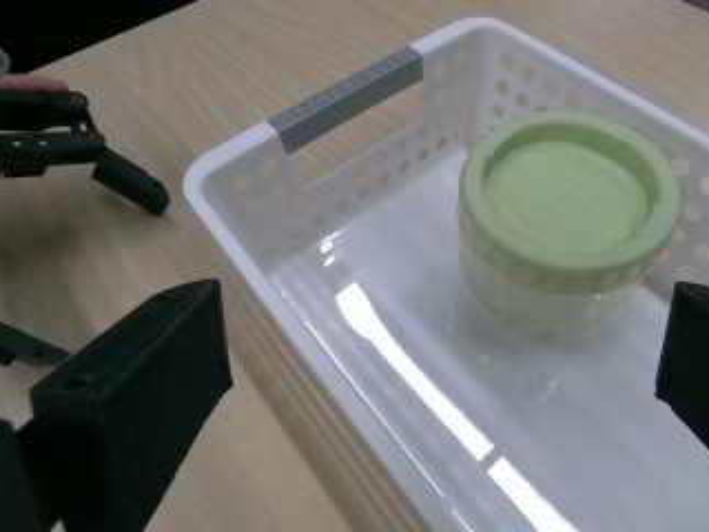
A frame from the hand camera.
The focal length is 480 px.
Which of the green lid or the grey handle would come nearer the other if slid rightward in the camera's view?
The grey handle

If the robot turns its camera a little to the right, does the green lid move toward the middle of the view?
Yes

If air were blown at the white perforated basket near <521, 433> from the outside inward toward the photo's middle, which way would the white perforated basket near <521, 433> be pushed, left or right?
Left

